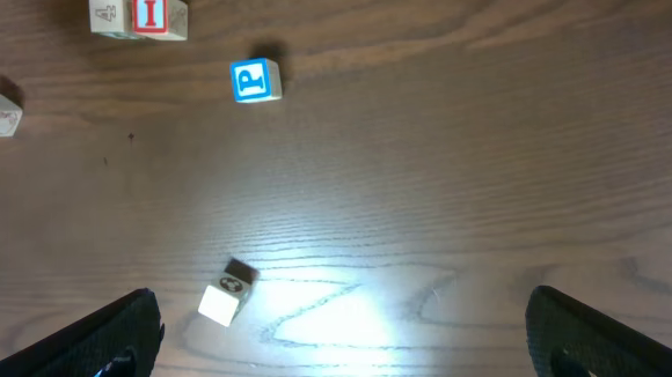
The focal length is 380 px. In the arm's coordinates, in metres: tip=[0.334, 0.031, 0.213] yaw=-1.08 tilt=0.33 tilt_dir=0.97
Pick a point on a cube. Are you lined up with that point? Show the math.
Cube: at (256, 80)
Spot straight below the gripper: (379, 183)
Gap right in the picture ~ -0.094 m
Gap up in the picture ~ 0.082 m
Picture right, in the arm's axes = (cos(yaw), sin(yaw)) = (cos(-1.08), sin(-1.08)) = (0.471, -0.882)
Picture up, in the arm's axes = (-sin(yaw), cos(yaw)) = (0.882, 0.471)
Move = gap right * picture right + gap up * picture up = -0.094 * (0.471, -0.882) + 0.082 * (0.882, 0.471) = (0.028, 0.122) m
New position = tip + move = (0.334, 0.031) + (0.028, 0.122) = (0.362, 0.153) m
Length of the move = sqrt(0.028**2 + 0.122**2) = 0.125 m
Lined up (within 0.02 m)? 0.125 >= 0.02, so no
